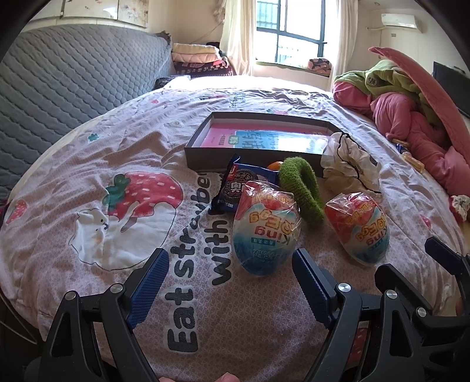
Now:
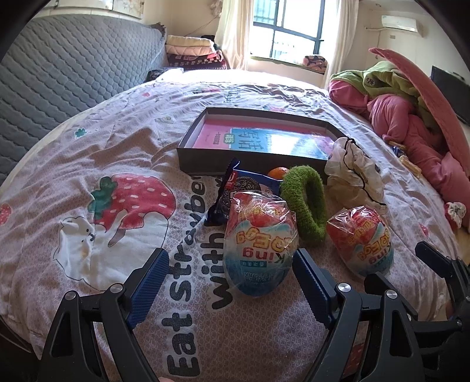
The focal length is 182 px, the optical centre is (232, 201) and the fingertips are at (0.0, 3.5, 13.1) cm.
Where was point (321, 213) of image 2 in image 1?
[317, 200]
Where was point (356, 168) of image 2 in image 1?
[352, 160]
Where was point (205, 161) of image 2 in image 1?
[211, 160]
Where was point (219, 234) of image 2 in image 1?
[221, 221]
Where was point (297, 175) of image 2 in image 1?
[291, 165]
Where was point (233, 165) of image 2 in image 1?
[234, 160]
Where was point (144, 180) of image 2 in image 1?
[155, 176]
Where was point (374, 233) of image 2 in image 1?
[371, 215]
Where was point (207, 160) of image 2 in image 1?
[213, 159]
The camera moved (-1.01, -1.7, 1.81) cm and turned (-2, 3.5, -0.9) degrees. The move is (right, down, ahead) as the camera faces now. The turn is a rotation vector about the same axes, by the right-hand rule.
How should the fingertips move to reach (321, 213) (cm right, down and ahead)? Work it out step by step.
In image 1: (317, 200)
Lens distortion: small
Without the rotation = (317, 200) rotated by (2, -3.5, 0.9) degrees = (304, 195)
Disparity in y = 195 - 213 = -18 px
Pixels from centre = 195 - 201 = -6 px
Depth = (focal length * move down - pixels from centre * move ahead) / disparity = (182 * (-1.7) - (-6) * 1.81) / (-18) = (-309.4 - (-10.86)) / (-18) = -298.54 / (-18) = 16.6 cm
Right of the camera ~ 8.9 cm
Down from the camera ~ 1.2 cm
Offset = (right, down, depth) - fingertips = (8.9, 1.2, 16.6) - (0.0, 3.5, 13.1) = (8.9, -2.3, 3.5) cm
Would closing now pinch that exact spot? no
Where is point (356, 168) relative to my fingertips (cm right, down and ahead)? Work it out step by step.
In image 1: (352, 160)
Lens distortion: too large to triangulate
Depth by eye ~ 19.1 cm
Right of the camera ~ 16.0 cm
Down from the camera ~ -4.3 cm
Offset = (right, down, depth) - fingertips = (16.0, -4.3, 19.1) - (0.0, 3.5, 13.1) = (16.0, -7.8, 6.0) cm
Would closing now pinch that exact spot? no
